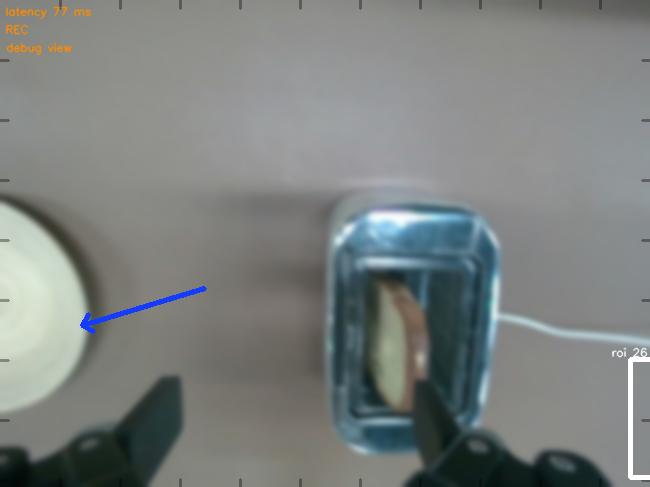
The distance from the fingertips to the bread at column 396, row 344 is 0.176 meters.
